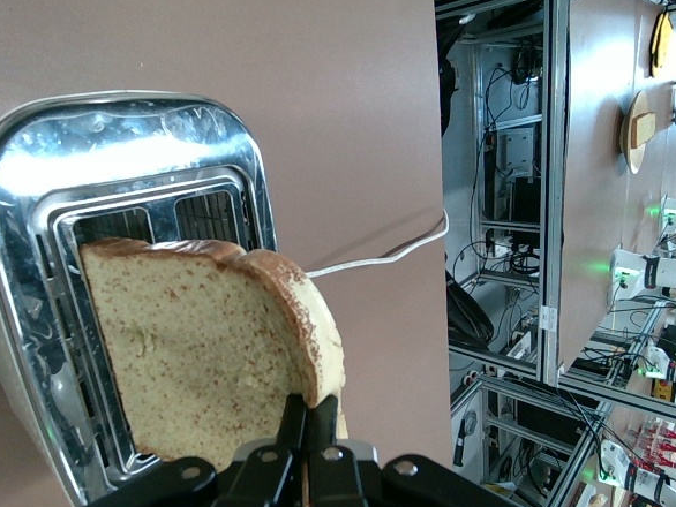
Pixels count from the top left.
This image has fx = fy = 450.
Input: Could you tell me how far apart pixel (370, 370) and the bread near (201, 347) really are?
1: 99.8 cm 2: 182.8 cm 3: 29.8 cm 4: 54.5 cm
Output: 4
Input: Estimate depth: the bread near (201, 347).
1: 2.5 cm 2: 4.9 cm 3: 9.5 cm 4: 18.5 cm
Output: 4
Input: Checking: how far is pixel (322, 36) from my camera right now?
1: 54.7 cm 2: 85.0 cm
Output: 1
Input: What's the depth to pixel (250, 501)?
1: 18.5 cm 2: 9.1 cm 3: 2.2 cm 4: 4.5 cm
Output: 2
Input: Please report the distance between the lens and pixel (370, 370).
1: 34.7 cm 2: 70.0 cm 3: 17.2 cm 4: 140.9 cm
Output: 2
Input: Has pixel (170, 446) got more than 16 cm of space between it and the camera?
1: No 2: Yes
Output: 2
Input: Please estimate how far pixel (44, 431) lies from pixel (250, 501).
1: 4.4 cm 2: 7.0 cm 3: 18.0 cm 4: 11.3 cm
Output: 3
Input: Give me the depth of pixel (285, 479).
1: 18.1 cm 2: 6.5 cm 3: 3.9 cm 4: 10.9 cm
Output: 4
